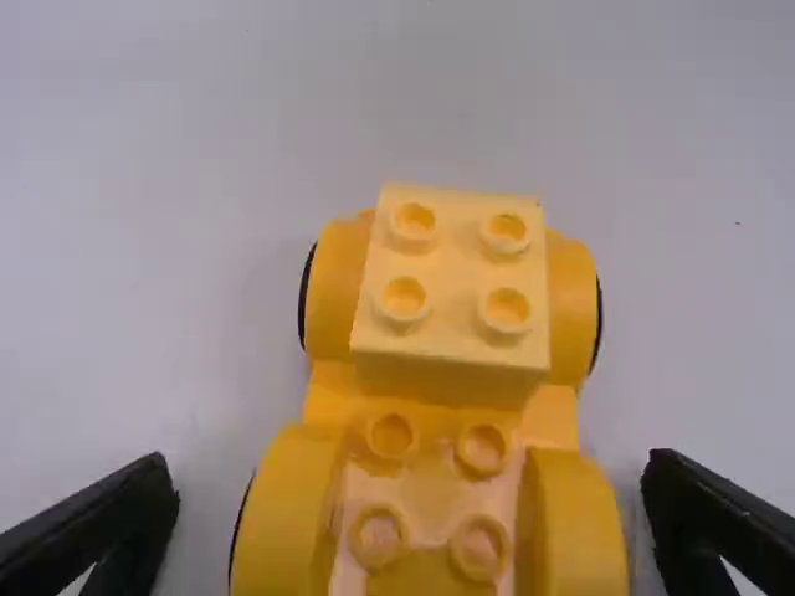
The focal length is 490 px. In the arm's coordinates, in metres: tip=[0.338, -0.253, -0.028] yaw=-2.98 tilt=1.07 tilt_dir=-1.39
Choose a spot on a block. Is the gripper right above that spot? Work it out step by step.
Block: at (454, 281)
Spot straight below the gripper: (410, 478)
Offset right in the picture ≈ 0.010 m
Offset up in the picture ≈ 0.024 m
Picture right, in the arm's axes = (cos(yaw), sin(yaw)) = (cos(-2.98), sin(-2.98)) = (-0.987, -0.161)
Picture up, in the arm's axes = (-sin(yaw), cos(yaw)) = (0.161, -0.987)
Move = offset right × picture right + offset up × picture up = 0.010 × (-0.987, -0.161) + 0.024 × (0.161, -0.987) = (-0.006, -0.025) m
New position = tip + move = (0.338, -0.253) + (-0.006, -0.025) = (0.332, -0.278) m
Length of the move = √((-0.006)² + (-0.025)²) = 0.026 m
Lined up (within 0.02 m)? 0.026 ≥ 0.02, so no
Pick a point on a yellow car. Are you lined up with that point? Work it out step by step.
Yellow car: at (299, 529)
Spot straight below the gripper: (410, 478)
Offset right in the picture ≈ -0.014 m
Offset up in the picture ≈ -0.014 m
Picture right, in the arm's axes = (cos(yaw), sin(yaw)) = (cos(-2.98), sin(-2.98)) = (-0.987, -0.161)
Picture up, in the arm's axes = (-sin(yaw), cos(yaw)) = (0.161, -0.987)
Move = offset right × picture right + offset up × picture up = -0.014 × (-0.987, -0.161) + (-0.014) × (0.161, -0.987) = (0.012, 0.016) m
New position = tip + move = (0.338, -0.253) + (0.012, 0.016) = (0.350, -0.237) m
Length of the move = √(0.012² + 0.016²) = 0.02000 m
Lined up (within 0.02 m)? 0.02000 ≥ 0.02, so no
